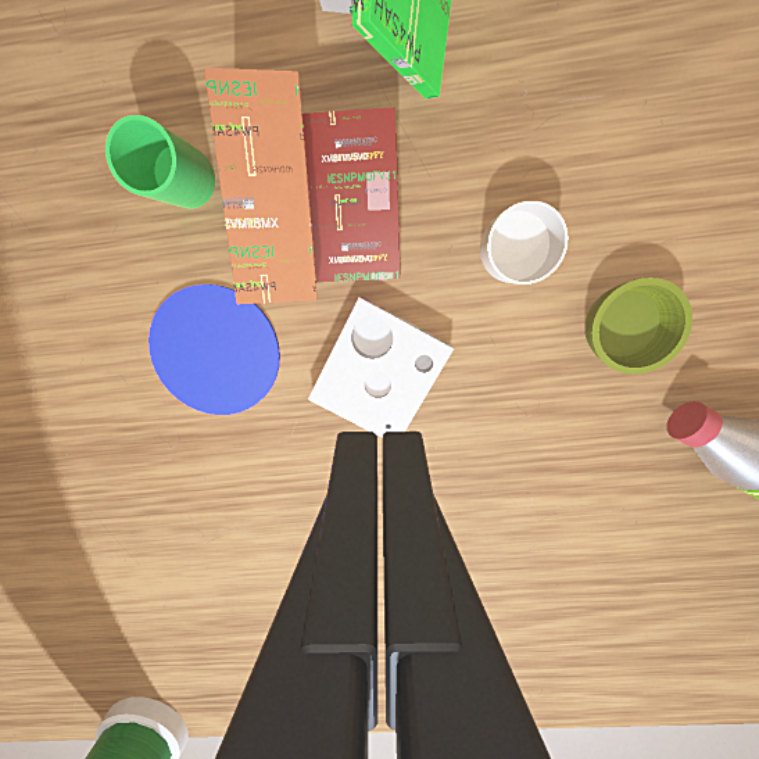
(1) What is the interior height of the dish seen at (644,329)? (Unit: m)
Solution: 0.020
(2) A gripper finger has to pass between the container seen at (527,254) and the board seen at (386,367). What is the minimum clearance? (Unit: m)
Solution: 0.056
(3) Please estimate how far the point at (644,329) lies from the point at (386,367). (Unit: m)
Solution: 0.189
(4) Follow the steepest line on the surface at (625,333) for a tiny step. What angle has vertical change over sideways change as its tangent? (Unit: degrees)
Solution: 0
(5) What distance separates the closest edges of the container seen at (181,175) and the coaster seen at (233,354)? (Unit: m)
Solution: 0.052
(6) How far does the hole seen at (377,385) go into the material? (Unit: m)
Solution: 0.005
